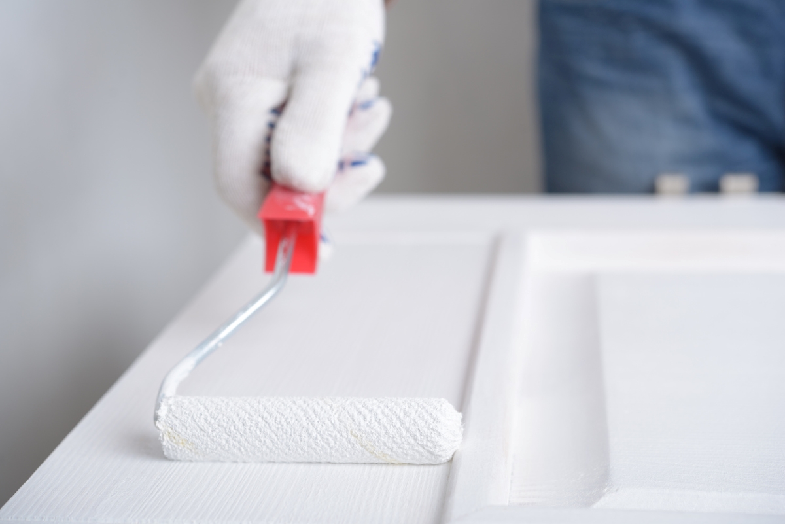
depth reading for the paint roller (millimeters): 385
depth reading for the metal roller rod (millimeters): 444
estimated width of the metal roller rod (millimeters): 5
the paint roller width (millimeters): 106
